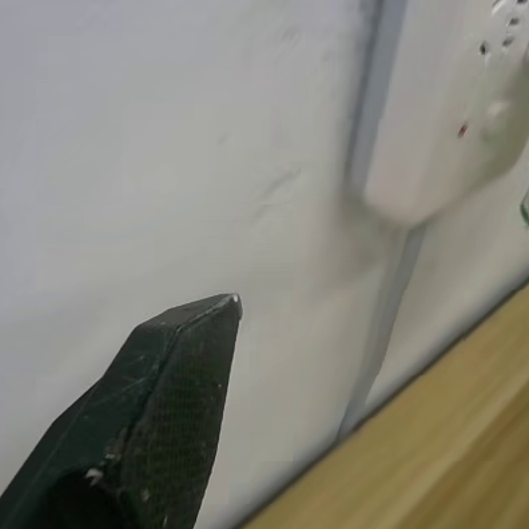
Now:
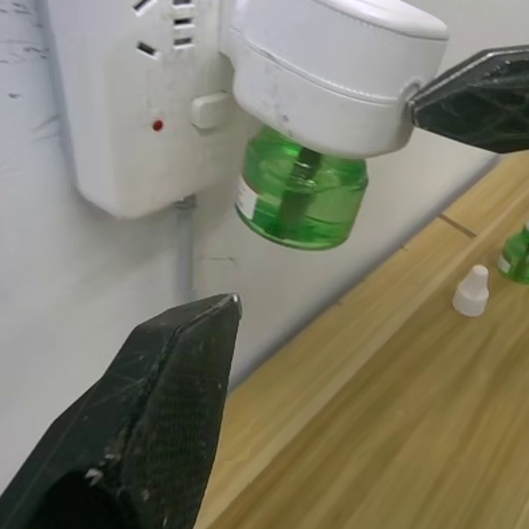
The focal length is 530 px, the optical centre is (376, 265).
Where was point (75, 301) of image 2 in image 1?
[316, 303]
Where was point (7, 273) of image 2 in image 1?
[277, 272]
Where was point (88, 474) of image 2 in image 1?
on the gripper
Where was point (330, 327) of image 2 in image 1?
[489, 343]
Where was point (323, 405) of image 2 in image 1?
[491, 425]
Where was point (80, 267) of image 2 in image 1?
[328, 270]
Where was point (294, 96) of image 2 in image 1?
out of view
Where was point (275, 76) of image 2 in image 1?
out of view
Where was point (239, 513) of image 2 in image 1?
out of view
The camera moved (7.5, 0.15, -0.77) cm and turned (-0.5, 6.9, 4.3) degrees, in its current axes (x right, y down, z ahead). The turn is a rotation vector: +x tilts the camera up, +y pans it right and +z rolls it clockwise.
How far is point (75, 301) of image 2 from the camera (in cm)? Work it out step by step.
In image 1: (316, 303)
Lens distortion: small
Without the rotation = (316, 303) rotated by (0.5, -6.9, -4.3) degrees = (253, 306)
Shift in x = 253 - 75 = 178 px
Pixels from centre = 253 - 376 = -123 px
Depth = (focal length * move right - pixels from centre * move ahead) / shift = (530 * 7.5 - (-123) * (-0.77)) / 178 = (3975 - 94.71) / 178 = 3880.29 / 178 = 21.8 cm
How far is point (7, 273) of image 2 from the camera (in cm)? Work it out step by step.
In image 1: (277, 272)
Lens distortion: too large to triangulate
Estimated depth: about 18.5 cm
